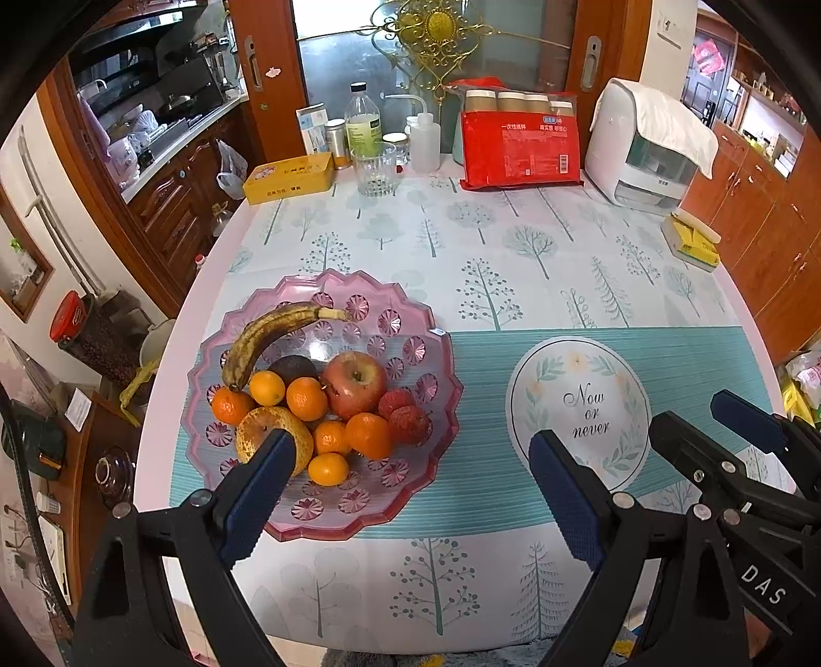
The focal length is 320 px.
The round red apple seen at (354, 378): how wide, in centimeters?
about 5.8 centimeters
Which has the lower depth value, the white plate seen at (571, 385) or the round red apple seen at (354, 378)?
the round red apple
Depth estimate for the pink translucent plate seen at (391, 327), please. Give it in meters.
about 0.334 meters
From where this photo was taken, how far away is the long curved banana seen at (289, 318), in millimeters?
about 316 millimeters
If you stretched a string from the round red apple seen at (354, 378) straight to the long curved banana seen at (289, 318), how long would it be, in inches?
about 4.0 inches
